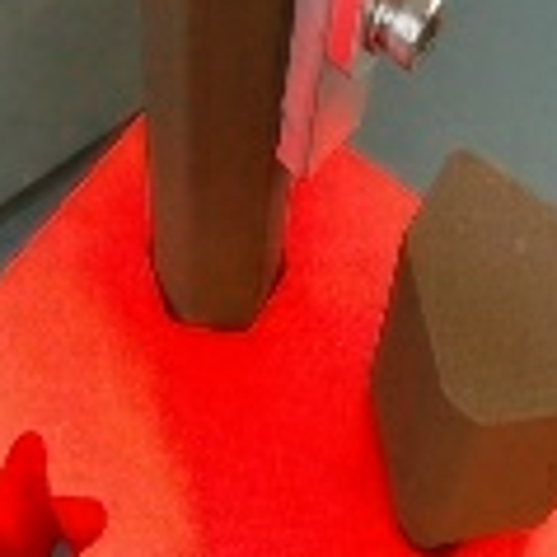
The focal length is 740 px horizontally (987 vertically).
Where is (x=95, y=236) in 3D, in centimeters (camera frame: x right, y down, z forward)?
(-4.8, -0.8, 18.7)

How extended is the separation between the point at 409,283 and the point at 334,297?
0.172 ft

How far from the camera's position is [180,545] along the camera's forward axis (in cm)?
15.6

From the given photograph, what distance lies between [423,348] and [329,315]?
55 millimetres

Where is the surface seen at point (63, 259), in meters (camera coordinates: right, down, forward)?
(-0.055, -0.004, 0.183)

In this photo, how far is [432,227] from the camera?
132mm

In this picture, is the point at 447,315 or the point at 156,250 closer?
the point at 447,315

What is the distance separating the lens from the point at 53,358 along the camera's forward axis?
17.3cm

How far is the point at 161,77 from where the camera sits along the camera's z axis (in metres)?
0.131

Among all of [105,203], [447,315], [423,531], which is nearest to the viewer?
[447,315]

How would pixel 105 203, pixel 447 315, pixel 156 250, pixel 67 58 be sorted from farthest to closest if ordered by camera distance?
pixel 67 58, pixel 105 203, pixel 156 250, pixel 447 315

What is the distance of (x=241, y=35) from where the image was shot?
118mm

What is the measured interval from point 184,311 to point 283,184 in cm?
3.8

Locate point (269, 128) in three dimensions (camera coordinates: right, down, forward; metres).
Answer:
(-0.002, -0.021, 0.133)

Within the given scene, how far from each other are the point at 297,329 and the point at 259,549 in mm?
41

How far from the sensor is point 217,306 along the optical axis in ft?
0.557

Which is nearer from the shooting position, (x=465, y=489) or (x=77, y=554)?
(x=465, y=489)

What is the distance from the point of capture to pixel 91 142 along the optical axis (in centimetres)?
25.7

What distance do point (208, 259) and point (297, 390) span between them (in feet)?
0.107

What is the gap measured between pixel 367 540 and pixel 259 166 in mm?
64

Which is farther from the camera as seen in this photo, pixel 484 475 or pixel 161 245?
pixel 161 245

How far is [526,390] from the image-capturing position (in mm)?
118

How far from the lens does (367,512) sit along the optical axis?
161mm
